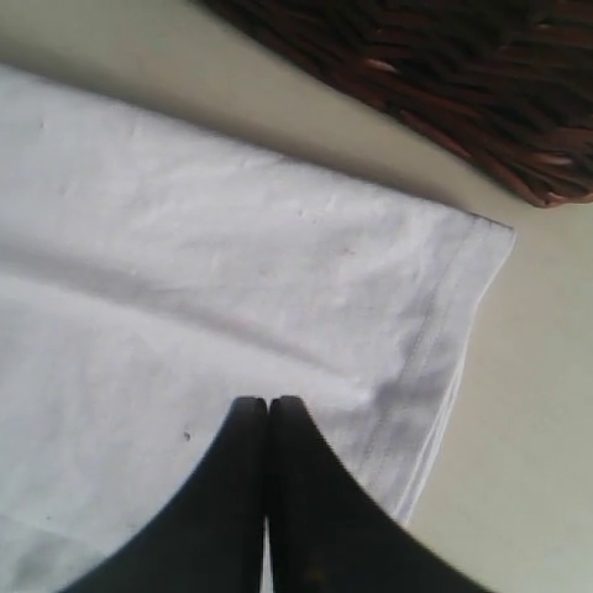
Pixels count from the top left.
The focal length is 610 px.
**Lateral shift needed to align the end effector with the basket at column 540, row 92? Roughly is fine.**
Right 96 millimeters

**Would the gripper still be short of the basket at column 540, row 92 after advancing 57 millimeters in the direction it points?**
Yes

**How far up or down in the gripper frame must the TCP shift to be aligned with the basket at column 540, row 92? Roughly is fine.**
Up 56 millimeters

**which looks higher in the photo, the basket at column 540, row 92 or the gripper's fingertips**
The basket at column 540, row 92

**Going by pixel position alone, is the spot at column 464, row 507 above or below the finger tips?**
Below

